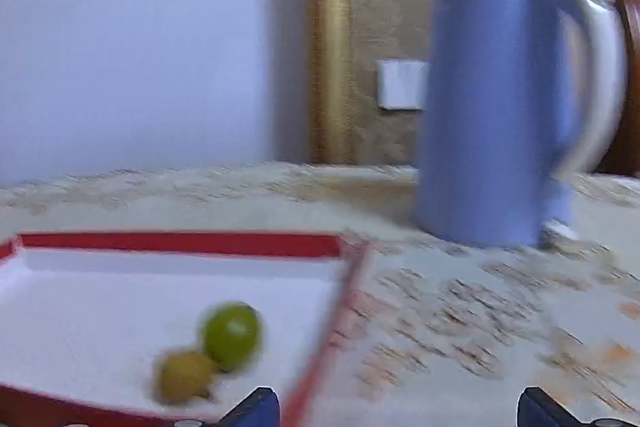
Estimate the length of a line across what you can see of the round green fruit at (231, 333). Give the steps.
Real size: about 3.0 cm
Opposite edges: (212, 313), (253, 356)
Size in pixels = sqrt((253 - 212)^2 + (356 - 313)^2) = 59 px
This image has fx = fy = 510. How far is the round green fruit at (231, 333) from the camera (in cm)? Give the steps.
Distance from the camera = focal length * real size / size in pixels = 510 * 3.0 / 59 = 25.9 cm
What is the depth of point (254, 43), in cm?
91.7
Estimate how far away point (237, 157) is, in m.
0.996
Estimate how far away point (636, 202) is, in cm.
55.5
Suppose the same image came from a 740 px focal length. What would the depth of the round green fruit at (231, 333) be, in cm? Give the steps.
Distance from the camera = focal length * real size / size in pixels = 740 * 3.0 / 59 = 37.6 cm
